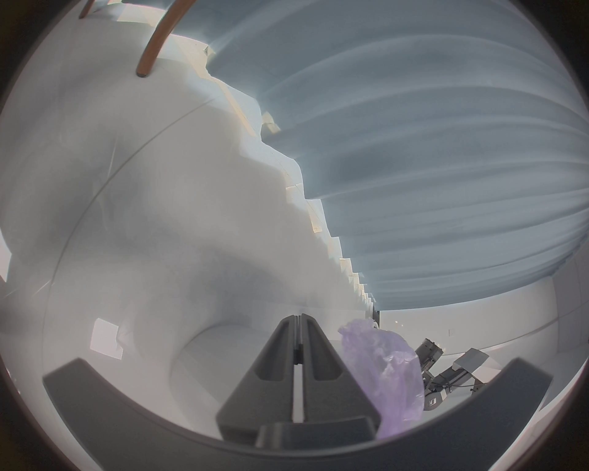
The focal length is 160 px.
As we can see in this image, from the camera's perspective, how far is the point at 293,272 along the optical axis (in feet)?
1.52

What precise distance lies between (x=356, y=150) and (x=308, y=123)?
0.479ft

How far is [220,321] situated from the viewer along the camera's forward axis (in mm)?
232

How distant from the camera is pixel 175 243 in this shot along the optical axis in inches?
7.57

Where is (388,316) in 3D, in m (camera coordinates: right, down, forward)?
(1.131, 0.962, 1.605)

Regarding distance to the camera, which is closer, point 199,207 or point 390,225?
point 199,207

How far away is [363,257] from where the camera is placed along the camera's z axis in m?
0.77

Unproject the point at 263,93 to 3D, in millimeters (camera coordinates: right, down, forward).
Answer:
(-74, -347, 303)

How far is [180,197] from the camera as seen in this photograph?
0.21m

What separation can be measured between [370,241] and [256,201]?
49.6cm

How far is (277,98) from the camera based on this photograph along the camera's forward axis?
301mm

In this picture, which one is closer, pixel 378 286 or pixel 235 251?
pixel 235 251

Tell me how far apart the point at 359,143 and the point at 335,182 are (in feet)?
0.41

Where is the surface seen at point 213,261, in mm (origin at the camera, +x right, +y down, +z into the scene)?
(-134, 42, 245)

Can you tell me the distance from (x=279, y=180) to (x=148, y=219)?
1.199 feet

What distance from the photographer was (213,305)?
0.23 metres

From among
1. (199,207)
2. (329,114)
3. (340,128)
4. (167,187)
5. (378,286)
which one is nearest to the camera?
(167,187)

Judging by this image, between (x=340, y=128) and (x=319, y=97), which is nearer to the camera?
(x=319, y=97)

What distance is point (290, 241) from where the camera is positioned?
47.5 cm

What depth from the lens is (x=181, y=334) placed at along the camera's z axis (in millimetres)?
170

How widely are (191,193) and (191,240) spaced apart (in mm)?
77

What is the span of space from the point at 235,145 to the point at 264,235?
0.731ft

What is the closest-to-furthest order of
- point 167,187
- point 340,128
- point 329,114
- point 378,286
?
point 167,187, point 329,114, point 340,128, point 378,286
